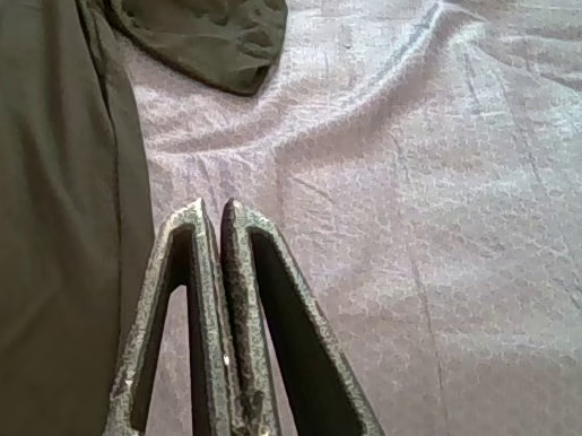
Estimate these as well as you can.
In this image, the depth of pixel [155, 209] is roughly thirty-eight centimetres.
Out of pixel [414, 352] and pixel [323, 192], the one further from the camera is pixel [323, 192].
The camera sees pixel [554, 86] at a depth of fifty-five centimetres.
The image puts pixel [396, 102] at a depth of fifty centimetres.
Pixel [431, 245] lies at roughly forty-one centimetres from the camera.
